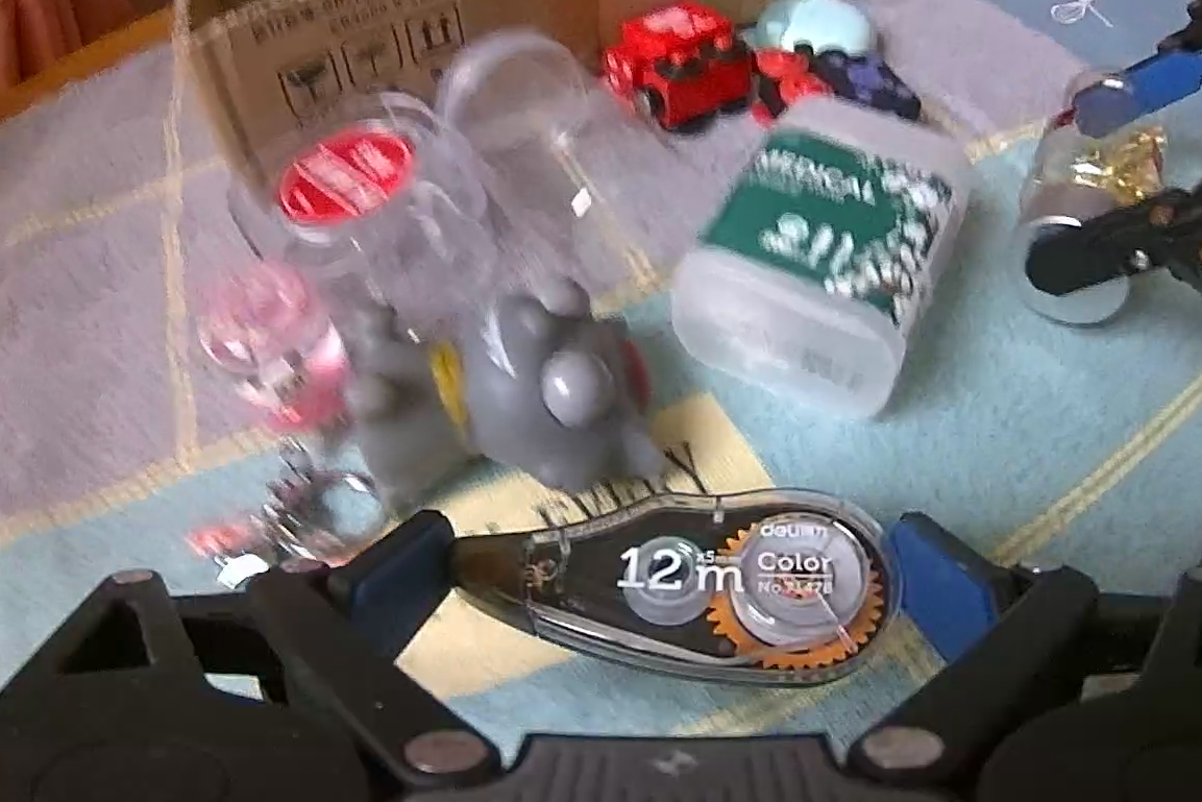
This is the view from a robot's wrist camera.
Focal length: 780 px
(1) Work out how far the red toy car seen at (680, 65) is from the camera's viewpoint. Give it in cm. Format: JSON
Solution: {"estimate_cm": 27.2}
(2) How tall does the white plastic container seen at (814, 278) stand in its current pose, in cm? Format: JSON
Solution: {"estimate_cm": 4.2}
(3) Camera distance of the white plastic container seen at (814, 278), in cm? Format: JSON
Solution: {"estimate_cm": 18.7}
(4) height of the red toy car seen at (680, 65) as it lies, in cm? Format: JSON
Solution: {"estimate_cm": 2.7}
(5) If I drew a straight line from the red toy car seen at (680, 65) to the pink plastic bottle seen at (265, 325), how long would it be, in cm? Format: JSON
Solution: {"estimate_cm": 17.2}
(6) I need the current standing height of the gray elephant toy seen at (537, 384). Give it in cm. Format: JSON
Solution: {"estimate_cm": 4.1}
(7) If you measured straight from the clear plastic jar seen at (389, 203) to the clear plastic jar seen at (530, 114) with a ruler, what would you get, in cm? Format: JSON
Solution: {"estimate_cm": 7.2}
